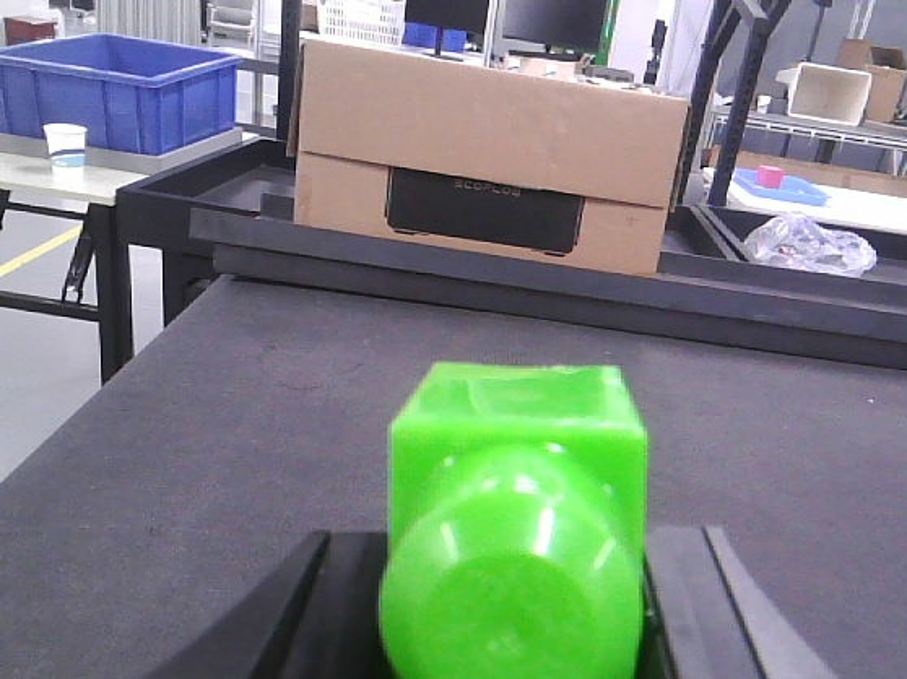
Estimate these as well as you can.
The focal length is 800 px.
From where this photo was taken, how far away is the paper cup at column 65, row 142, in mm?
Looks like 1389 mm.
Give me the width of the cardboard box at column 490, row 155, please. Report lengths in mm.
I'd say 210 mm.
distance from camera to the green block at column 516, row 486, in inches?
Approximately 3.3 in.
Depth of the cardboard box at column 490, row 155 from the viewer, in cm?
The cardboard box at column 490, row 155 sits about 94.6 cm away.
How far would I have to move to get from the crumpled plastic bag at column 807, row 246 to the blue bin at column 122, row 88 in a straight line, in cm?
Around 133.8 cm.
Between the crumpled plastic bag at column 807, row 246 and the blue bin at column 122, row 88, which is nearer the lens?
The blue bin sits closer.
